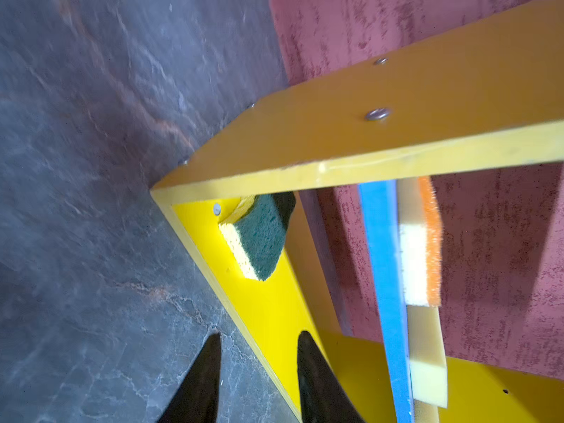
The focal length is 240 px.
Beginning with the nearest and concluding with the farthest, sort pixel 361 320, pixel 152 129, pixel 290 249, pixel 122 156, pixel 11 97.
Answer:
pixel 11 97 < pixel 122 156 < pixel 152 129 < pixel 290 249 < pixel 361 320

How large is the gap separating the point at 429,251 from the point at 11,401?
0.224 m

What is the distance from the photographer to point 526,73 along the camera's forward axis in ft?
0.338

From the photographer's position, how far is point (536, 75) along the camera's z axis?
9.9 centimetres

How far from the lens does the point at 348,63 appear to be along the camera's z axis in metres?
0.378

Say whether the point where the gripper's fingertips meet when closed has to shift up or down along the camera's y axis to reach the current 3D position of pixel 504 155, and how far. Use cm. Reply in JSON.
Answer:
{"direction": "up", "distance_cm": 6.7}

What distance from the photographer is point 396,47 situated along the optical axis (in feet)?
1.147

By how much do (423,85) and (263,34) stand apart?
26.8cm

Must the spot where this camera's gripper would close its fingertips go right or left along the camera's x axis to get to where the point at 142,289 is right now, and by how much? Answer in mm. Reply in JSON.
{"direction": "left", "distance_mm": 82}

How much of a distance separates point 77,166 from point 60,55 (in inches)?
2.14

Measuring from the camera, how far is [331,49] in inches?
14.79

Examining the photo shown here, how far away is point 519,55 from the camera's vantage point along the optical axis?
0.120 meters

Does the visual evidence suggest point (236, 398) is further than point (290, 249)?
No

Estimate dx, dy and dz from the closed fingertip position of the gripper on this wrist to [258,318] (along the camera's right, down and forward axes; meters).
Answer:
(-0.016, 0.054, 0.155)

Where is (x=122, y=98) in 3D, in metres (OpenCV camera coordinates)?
(-0.102, -0.067, 0.141)

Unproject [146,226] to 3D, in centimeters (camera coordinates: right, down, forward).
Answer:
(-9.1, 1.0, 15.2)

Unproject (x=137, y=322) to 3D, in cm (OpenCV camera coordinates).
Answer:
(-9.2, 6.6, 14.3)

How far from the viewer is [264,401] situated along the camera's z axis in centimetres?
27.3

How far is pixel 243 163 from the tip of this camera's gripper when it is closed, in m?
0.087

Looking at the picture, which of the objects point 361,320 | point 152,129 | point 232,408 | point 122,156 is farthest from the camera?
point 361,320

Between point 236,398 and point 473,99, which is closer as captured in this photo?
point 473,99

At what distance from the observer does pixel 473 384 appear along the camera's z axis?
439 mm

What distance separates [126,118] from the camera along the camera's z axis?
0.470 feet

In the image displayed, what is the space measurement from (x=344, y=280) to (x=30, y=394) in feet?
2.000

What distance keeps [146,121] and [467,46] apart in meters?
0.213

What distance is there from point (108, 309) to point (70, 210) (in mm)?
56

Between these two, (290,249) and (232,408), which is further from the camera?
(290,249)
